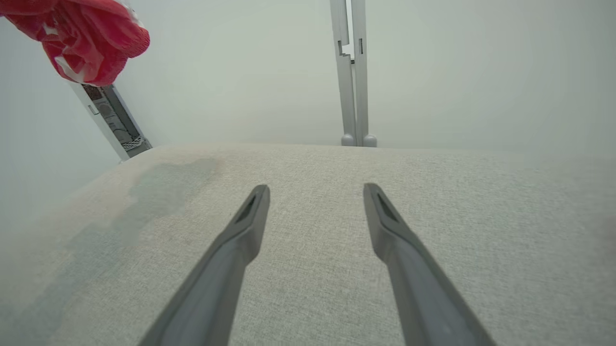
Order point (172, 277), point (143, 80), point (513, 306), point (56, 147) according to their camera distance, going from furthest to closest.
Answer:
point (143, 80), point (56, 147), point (172, 277), point (513, 306)

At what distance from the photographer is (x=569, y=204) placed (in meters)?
0.24

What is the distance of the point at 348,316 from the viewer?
0.19 m

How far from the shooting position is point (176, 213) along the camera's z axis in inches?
13.31

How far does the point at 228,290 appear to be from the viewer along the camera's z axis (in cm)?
6.8

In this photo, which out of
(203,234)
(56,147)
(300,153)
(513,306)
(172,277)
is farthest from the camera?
(56,147)

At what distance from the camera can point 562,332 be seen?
0.502 ft

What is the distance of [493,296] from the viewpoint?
0.18 metres

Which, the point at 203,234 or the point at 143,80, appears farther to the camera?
the point at 143,80

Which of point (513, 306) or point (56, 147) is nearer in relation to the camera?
point (513, 306)

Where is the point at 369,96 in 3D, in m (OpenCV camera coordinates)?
(0.173, -0.207, 0.649)

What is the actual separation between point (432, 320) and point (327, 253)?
0.617 feet

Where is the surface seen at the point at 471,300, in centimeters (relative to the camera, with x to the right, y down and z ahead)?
(12.9, 10.0, 18.1)

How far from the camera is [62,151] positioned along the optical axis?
2.404 ft

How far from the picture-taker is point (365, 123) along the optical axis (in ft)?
2.30

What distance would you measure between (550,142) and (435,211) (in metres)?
0.55

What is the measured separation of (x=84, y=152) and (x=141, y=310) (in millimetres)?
841

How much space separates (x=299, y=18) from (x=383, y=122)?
353 millimetres

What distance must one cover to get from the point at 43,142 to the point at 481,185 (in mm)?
1091

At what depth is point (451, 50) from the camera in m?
0.52

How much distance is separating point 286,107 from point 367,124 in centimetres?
26.0

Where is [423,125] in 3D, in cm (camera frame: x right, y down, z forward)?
(31.5, -12.6, 64.1)
